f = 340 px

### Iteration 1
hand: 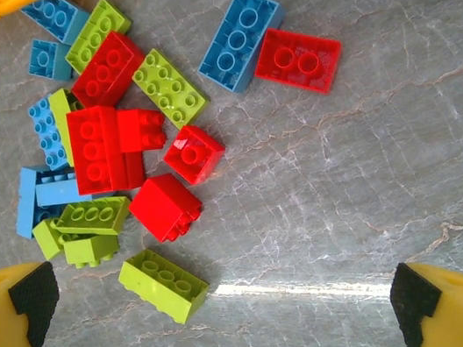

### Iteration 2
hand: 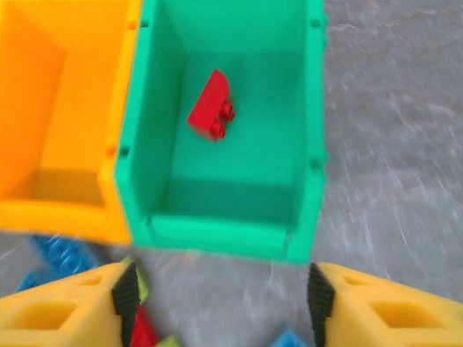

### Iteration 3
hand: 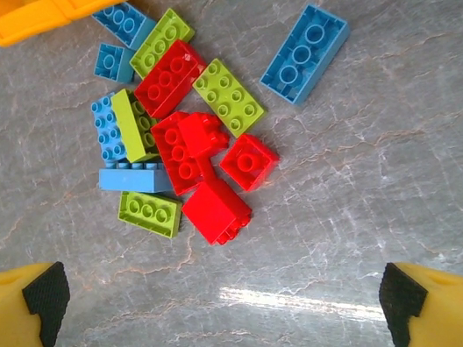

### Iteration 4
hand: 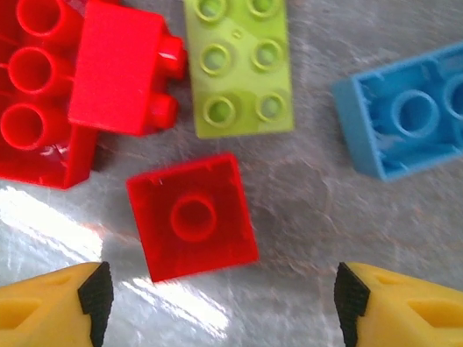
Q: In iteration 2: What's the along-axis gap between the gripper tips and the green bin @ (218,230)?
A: 10.7 centimeters
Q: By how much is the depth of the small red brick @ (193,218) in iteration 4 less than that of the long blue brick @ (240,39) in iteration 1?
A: 13.4 centimeters
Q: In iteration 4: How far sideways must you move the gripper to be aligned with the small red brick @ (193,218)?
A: left by 0.9 centimeters
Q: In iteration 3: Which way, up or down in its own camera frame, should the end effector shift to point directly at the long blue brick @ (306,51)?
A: up
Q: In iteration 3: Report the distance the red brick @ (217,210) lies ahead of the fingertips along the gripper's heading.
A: 14.4 centimeters
